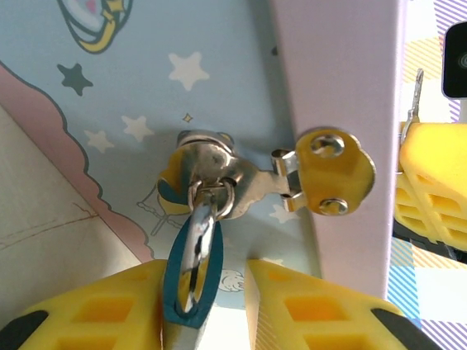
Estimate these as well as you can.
whats the distance to the hasp at (253, 177) from the gripper fingers 4.5 cm.
How far laterally do the gripper fingers have to travel to be aligned with the padlock at (191, 276)? Left: 0.4 cm.
